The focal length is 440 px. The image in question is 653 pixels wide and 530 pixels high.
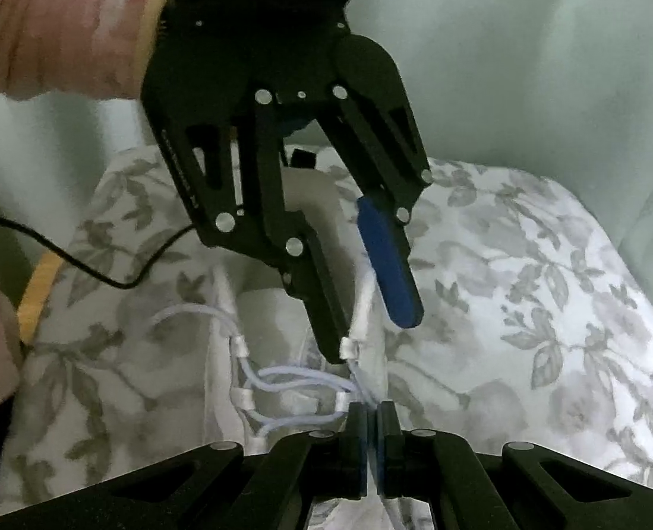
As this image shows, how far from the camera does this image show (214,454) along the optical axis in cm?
8.6

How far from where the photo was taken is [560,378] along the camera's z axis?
0.291m

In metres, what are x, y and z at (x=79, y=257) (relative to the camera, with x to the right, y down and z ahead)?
(-0.198, -0.010, 0.319)

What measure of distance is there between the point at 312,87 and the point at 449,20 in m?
0.329

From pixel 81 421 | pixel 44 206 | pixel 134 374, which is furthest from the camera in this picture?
pixel 44 206

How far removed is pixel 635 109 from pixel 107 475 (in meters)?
0.545

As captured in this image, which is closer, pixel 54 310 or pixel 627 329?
pixel 54 310

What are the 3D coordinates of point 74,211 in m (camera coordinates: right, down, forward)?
(-0.404, -0.094, 0.628)

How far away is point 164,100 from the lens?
145 millimetres

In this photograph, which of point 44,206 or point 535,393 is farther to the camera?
point 44,206

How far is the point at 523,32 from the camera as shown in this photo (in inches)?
16.64

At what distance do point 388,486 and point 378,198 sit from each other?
13.3 centimetres

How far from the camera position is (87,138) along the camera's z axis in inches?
21.26

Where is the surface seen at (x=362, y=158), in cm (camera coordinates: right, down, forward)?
(1.5, -4.7, 19.4)

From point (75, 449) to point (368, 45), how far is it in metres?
0.267

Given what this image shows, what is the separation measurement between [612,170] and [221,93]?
0.443 meters

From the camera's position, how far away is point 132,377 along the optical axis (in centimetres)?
25.3

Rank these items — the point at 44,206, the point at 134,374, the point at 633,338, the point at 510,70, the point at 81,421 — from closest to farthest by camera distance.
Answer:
the point at 81,421 → the point at 134,374 → the point at 633,338 → the point at 510,70 → the point at 44,206

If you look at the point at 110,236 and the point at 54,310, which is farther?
the point at 110,236

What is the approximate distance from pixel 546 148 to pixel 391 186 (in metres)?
0.415

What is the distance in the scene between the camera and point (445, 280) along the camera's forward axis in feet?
1.156

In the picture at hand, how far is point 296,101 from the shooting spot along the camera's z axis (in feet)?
0.580

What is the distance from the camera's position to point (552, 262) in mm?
393
